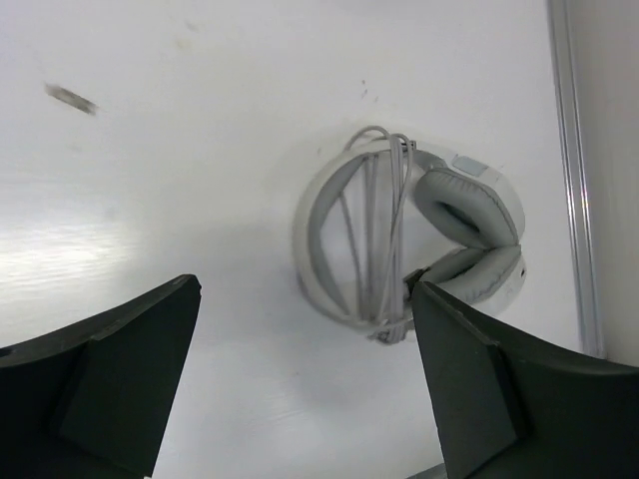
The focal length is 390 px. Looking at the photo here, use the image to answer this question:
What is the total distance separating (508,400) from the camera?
7.4 centimetres

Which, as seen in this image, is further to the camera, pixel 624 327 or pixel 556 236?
pixel 624 327

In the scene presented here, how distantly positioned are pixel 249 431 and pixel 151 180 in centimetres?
23.0

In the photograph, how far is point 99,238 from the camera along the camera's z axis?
0.988ft

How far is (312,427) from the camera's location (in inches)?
14.29

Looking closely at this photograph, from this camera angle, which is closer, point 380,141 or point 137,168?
point 137,168

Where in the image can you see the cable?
[397, 230]

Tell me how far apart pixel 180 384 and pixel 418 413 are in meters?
0.24

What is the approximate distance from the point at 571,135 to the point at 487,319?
0.54 m

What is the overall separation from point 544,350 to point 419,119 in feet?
1.25

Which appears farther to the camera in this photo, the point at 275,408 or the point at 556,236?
the point at 556,236

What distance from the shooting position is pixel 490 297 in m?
0.33

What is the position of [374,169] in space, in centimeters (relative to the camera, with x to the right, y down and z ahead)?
(5.6, -7.5, 39.7)

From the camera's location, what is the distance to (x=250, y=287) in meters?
0.34

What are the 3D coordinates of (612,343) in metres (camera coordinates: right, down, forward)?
(0.423, 0.145, 0.560)

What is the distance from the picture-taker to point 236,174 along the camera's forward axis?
34.4 centimetres

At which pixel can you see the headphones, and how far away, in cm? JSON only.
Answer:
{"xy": [464, 205], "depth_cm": 34.9}

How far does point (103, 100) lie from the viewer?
30.5 cm

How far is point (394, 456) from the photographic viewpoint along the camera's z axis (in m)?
0.40
